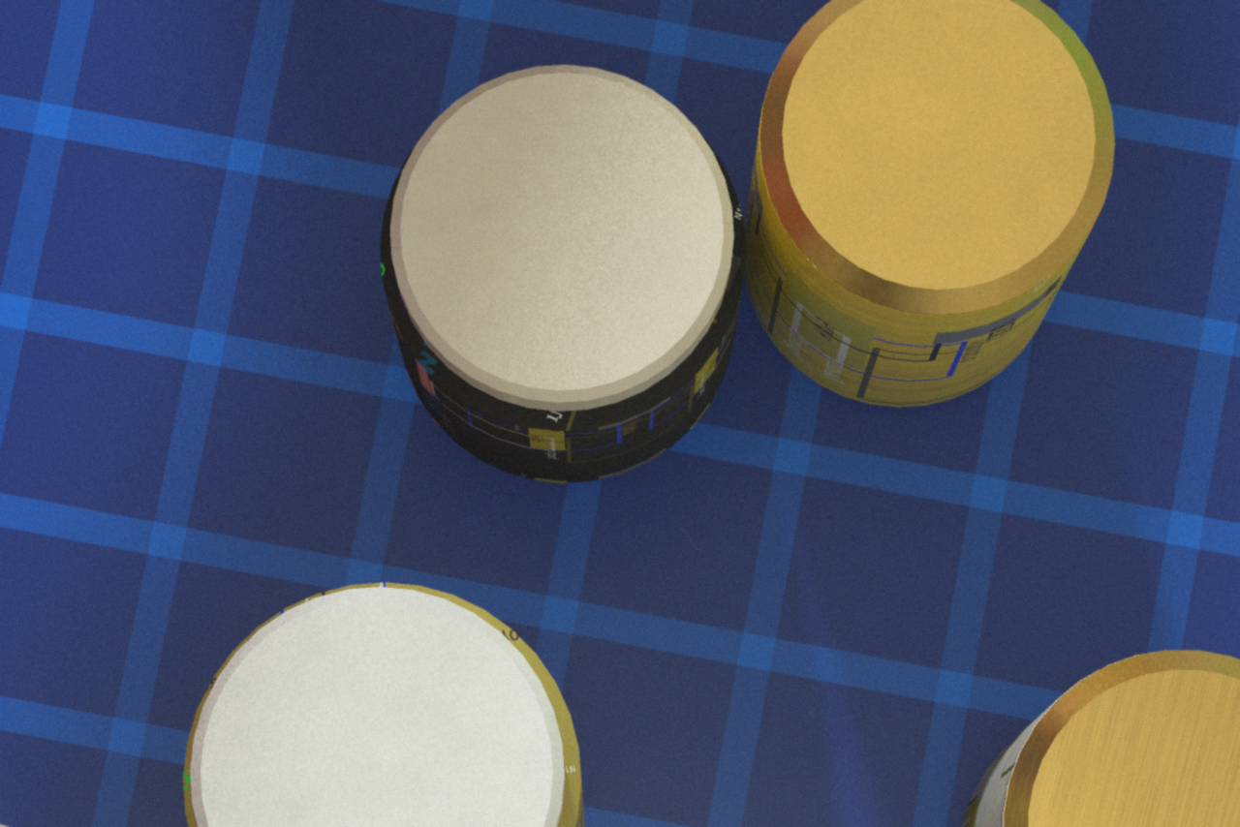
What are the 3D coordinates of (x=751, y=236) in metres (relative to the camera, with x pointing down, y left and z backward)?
(-0.035, -0.026, -0.934)

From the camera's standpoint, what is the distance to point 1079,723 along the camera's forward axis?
0.85 metres

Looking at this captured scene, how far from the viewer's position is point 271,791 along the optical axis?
817 millimetres

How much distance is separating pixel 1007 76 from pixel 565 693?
0.592 ft

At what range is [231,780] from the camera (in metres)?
0.82

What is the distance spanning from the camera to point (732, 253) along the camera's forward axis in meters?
0.90

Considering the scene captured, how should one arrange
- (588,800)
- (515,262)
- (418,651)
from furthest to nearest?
(588,800) > (515,262) > (418,651)

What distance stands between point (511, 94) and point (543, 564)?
127 millimetres

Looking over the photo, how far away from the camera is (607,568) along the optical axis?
0.97 metres

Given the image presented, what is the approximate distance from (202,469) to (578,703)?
9.3cm

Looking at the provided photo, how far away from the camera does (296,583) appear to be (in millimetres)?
975

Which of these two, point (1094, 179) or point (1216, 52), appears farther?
point (1216, 52)

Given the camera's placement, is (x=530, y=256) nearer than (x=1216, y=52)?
Yes

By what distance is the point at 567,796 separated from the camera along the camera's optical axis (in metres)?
0.83

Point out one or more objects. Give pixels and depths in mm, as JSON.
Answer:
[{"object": "can", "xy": [922, 191], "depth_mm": 863}]

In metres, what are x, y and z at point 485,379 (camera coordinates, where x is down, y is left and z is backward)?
(-0.006, 0.025, -0.881)

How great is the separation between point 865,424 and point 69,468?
6.58 inches

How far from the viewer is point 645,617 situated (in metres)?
0.97
